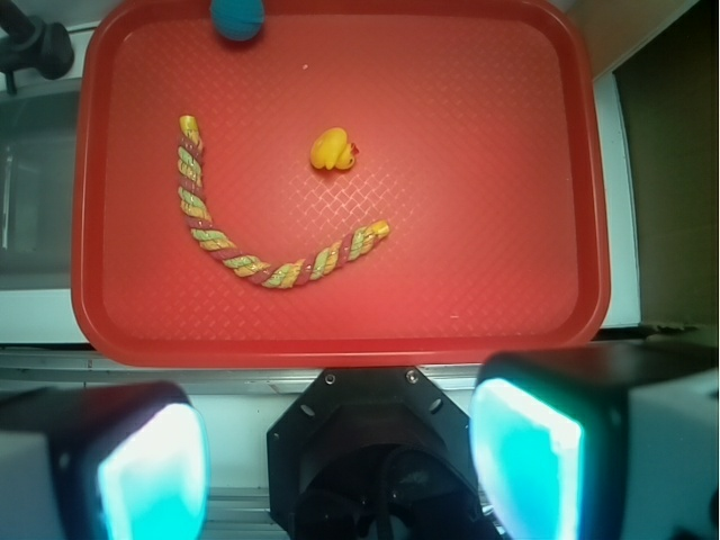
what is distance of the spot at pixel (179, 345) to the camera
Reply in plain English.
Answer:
The camera is 27.2 cm from the spot at pixel (179, 345).
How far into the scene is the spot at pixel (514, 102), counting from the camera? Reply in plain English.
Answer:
Maybe 29.2 cm.
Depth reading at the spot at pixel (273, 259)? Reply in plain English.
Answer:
Estimated at 28.0 cm.
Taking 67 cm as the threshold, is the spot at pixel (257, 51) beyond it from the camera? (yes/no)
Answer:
No
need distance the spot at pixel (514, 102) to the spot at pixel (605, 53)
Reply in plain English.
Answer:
Best guess: 8.0 cm.
